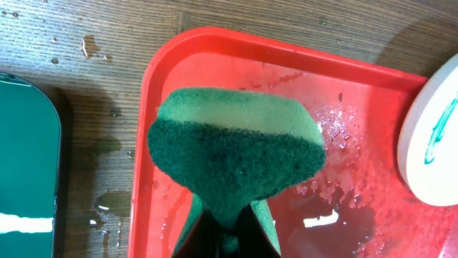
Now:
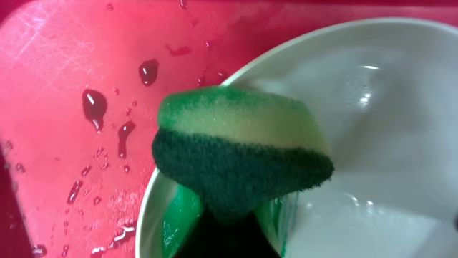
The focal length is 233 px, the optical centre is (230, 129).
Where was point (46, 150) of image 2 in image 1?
hidden
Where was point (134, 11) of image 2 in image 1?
[242, 64]
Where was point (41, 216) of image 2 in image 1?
hidden
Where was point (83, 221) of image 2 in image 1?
hidden
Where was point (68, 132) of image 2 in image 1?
hidden
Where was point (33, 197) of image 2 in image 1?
hidden
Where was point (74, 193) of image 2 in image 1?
hidden
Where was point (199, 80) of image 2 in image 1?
hidden
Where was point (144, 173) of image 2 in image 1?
hidden
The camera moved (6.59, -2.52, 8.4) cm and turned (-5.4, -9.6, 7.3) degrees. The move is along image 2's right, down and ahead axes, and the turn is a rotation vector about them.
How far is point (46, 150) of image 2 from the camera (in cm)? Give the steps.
Same point in image 1: hidden, so can't triangulate
Estimated depth ≈ 9.4 cm
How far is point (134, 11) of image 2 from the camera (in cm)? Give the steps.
Same point in image 1: (242, 64)
Lens distortion: small
With the camera's turn undone = (242, 64) rotated by (5.4, 9.6, -7.3) degrees = (272, 34)
Disparity in x = 272 - 134 = 138 px
Pixels from centre = 272 - 230 = 42 px
Depth = (focal length · move right - pixels from centre · move ahead) / disparity = (233 · 6.59 - 42 · 8.4) / 138 = (1535.47 - 352.8) / 138 = 1182.67 / 138 = 8.6 cm
